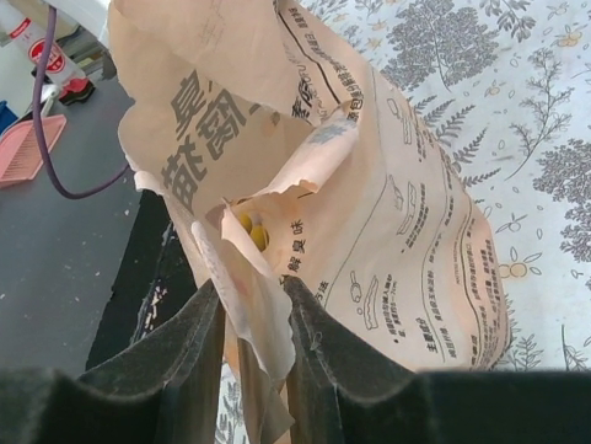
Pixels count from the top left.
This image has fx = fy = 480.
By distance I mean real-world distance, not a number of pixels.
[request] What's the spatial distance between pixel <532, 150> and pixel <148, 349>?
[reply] That's roughly 32.8 cm.
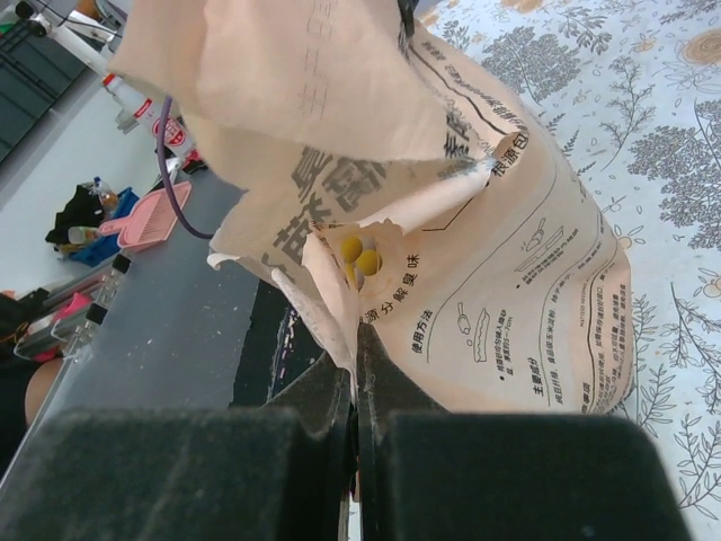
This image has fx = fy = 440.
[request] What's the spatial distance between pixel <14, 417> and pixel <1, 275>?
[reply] That's roughly 159.8 cm.
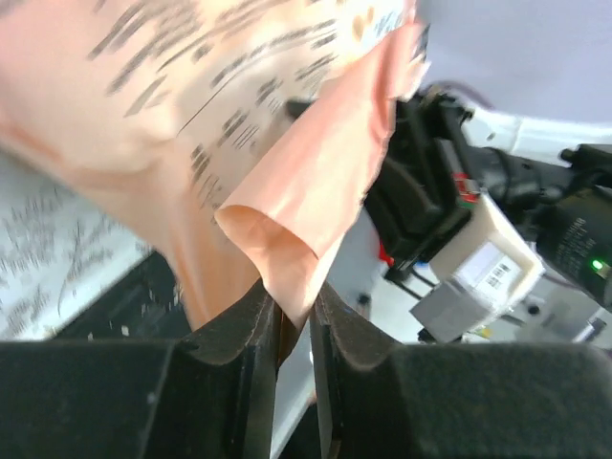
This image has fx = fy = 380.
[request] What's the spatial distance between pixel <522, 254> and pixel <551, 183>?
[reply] That's roughly 9.0 cm.
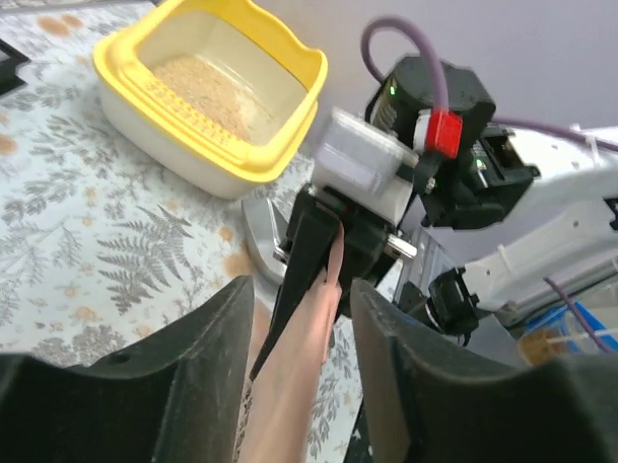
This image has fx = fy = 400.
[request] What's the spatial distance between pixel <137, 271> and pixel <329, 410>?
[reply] That's roughly 28.2 cm.
